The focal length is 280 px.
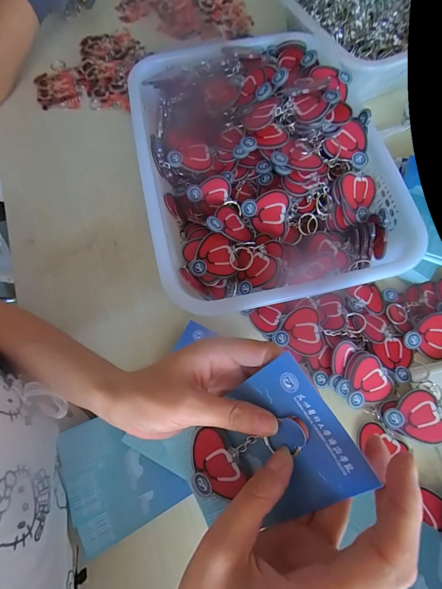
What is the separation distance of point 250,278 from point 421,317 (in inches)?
8.01

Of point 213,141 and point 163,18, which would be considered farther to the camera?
point 163,18

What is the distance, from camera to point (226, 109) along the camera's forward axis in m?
0.331

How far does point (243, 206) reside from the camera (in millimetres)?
314

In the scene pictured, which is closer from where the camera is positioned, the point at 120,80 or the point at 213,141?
the point at 213,141

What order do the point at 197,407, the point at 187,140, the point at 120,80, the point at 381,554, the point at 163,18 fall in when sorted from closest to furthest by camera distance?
1. the point at 381,554
2. the point at 197,407
3. the point at 187,140
4. the point at 120,80
5. the point at 163,18

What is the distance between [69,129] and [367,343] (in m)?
0.557

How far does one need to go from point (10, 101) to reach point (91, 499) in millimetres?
566

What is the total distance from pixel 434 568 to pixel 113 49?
2.544 ft

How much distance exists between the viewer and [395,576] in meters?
0.111

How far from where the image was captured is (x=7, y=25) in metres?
0.386

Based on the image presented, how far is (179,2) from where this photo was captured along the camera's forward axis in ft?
1.646

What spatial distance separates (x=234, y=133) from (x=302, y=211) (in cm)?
11.9

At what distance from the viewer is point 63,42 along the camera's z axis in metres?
0.558

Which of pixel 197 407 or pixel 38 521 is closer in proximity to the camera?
pixel 197 407

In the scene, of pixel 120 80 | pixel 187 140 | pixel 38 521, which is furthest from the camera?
pixel 120 80

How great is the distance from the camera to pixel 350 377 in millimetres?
290

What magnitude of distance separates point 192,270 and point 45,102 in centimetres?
40.5

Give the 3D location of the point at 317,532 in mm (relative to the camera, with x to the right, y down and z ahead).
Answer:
(53, 130, 154)

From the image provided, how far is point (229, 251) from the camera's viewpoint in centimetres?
30.1

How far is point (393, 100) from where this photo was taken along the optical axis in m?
0.438

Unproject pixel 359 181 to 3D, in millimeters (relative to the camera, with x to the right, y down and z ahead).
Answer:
(153, -125, 309)

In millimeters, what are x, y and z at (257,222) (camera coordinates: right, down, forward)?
(41, -81, 315)
